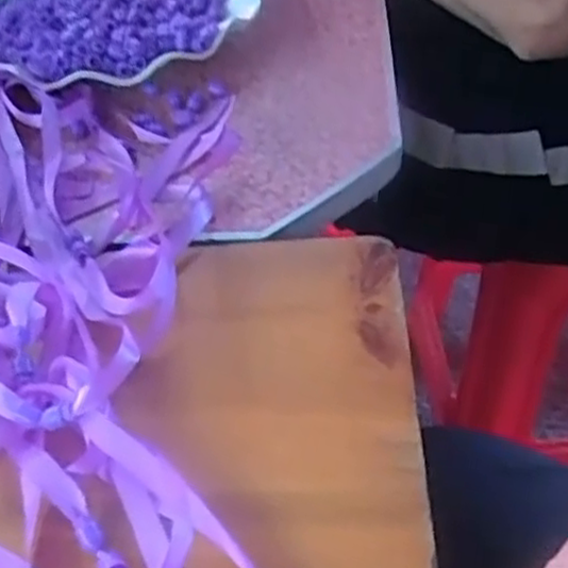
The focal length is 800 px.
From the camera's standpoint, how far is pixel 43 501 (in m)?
0.28

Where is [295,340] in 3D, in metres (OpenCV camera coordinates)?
(0.005, 0.023, 0.323)

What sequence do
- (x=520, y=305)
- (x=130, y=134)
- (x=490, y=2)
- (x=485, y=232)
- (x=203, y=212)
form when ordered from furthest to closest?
(x=520, y=305), (x=485, y=232), (x=490, y=2), (x=130, y=134), (x=203, y=212)

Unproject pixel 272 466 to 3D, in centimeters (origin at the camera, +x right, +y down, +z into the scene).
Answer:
(-0.4, 6.5, 28.3)

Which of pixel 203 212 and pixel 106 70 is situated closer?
pixel 203 212

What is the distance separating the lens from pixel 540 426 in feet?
3.95

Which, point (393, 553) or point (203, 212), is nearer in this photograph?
point (393, 553)

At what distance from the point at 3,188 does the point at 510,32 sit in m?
0.32

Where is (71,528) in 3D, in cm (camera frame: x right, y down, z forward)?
(-7.2, 8.3, 27.0)

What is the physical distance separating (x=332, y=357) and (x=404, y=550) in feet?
0.27

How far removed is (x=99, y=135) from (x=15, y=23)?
0.337 feet

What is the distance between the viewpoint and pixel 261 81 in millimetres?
476

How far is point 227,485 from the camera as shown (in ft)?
0.91

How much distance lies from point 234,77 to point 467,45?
0.599 feet

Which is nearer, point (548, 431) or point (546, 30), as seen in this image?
point (546, 30)

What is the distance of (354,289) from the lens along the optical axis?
1.126ft

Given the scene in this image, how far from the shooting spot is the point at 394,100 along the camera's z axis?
454mm

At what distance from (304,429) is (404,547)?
56 mm

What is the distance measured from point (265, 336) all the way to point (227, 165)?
0.406 ft

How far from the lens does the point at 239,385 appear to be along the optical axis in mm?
308

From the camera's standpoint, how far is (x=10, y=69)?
0.46 metres

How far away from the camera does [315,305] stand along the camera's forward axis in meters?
0.34

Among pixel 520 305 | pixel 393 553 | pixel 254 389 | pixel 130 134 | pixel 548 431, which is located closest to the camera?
pixel 393 553
